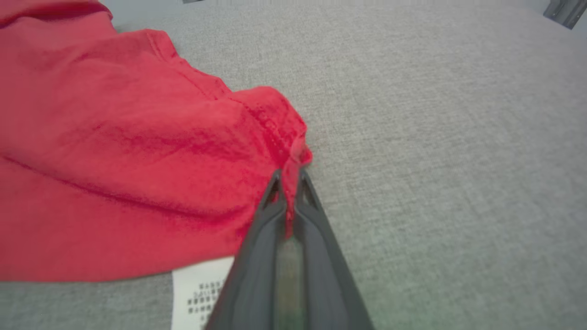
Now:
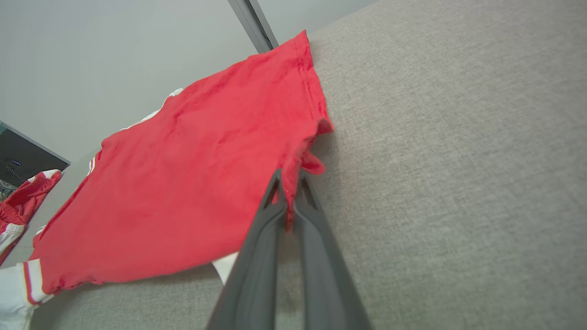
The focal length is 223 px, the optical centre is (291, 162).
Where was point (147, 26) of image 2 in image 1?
out of view
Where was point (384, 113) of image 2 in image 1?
[293, 80]
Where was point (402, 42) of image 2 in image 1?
[331, 17]
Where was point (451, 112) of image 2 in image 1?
[362, 92]
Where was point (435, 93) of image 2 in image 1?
[350, 70]
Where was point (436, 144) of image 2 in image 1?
[340, 122]
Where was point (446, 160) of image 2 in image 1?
[347, 141]
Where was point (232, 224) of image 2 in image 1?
[43, 193]
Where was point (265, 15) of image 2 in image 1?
out of view
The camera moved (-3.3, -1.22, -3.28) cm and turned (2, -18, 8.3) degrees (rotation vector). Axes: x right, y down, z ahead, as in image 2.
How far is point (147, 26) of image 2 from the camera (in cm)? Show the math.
Same point in image 1: out of view, so can't triangulate
Depth by eye: about 57.0 cm
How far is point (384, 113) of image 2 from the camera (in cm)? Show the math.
Same point in image 1: (293, 80)
Lens distortion: small
Corrected for the turn = (293, 80) rotated by (-2, 18, -8.3) degrees = (353, 81)
Disparity in y = 81 - 113 = -32 px
Pixels from centre = 81 - 162 = -81 px
Depth = (focal length * move down - pixels from centre * move ahead) / disparity = (223 * (-1.22) - (-81) * (-3.28)) / (-32) = (-272.06 - 265.68) / (-32) = -537.74 / (-32) = 16.8 cm
